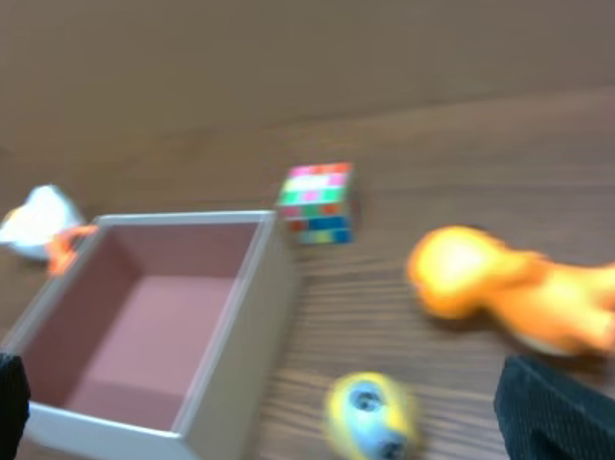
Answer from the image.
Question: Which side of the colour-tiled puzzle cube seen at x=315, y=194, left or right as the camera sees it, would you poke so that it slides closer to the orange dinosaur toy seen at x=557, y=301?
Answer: Left

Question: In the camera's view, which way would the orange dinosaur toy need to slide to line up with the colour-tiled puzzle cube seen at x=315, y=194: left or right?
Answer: Left

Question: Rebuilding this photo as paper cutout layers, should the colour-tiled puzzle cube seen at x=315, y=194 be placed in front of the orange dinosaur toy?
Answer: No

